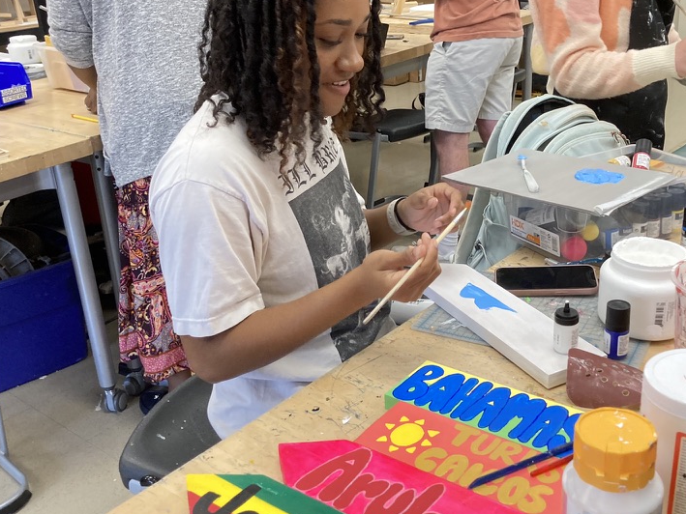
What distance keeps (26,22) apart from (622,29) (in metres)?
3.71

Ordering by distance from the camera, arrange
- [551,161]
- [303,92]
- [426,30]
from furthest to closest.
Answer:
1. [426,30]
2. [551,161]
3. [303,92]

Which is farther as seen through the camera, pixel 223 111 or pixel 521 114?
pixel 521 114

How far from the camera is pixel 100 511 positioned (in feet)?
5.98

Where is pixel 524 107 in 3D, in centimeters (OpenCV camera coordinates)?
(37, -30, 153)

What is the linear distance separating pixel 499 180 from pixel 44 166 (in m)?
1.19

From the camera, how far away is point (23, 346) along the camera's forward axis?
233 cm

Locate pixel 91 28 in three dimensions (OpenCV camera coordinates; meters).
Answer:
(-0.62, -0.56, 1.93)

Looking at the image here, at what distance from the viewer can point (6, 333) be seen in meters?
2.28

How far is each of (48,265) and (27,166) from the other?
58 cm

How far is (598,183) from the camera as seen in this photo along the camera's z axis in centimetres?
115

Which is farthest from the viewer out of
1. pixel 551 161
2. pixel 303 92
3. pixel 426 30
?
pixel 426 30

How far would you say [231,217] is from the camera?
3.14ft

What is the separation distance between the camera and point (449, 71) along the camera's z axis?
2.81m

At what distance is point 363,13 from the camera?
1025 mm

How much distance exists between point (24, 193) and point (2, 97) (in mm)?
496

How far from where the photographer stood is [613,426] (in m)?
0.51

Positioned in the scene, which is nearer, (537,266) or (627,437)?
(627,437)

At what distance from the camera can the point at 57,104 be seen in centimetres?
236

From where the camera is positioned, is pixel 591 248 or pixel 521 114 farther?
pixel 521 114

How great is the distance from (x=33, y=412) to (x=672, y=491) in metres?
2.01

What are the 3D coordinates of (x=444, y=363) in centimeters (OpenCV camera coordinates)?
(13, 13, 94)

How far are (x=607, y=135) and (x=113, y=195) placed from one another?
1419mm
